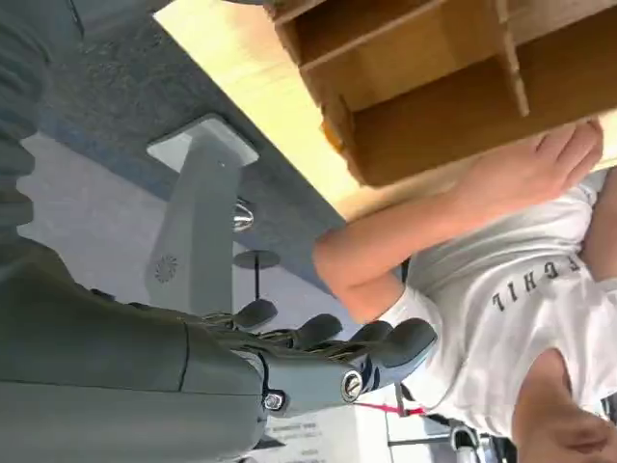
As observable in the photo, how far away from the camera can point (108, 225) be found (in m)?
2.121

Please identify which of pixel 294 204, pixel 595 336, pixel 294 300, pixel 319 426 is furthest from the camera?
pixel 319 426

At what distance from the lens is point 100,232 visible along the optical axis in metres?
2.186

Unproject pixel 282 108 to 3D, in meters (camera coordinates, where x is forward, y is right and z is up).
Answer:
(0.387, -0.024, 0.114)

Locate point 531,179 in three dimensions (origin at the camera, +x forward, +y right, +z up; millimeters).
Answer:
(408, 219, 51)

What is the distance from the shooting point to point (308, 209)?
2.141 m

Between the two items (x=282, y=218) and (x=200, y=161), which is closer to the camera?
(x=200, y=161)

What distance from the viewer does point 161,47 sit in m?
1.204

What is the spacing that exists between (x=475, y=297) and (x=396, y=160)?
547 mm

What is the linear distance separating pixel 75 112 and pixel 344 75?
142.8 centimetres

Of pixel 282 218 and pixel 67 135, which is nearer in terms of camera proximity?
pixel 67 135

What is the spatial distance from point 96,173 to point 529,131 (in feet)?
5.903

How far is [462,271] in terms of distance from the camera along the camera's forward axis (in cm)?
74.5

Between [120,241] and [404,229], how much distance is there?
2120mm

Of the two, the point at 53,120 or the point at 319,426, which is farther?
the point at 319,426

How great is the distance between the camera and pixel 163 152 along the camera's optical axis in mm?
1580

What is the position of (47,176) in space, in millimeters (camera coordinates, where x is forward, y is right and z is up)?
(1706, -1072, 228)

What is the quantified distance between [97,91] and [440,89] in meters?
1.352

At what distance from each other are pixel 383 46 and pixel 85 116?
1.446 meters

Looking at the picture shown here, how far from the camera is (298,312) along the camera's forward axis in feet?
12.883

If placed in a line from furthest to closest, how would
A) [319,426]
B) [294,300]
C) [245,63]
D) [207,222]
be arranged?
[319,426] → [294,300] → [207,222] → [245,63]

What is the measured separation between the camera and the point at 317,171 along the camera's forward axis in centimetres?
48.0

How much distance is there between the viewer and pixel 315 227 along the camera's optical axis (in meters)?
2.313
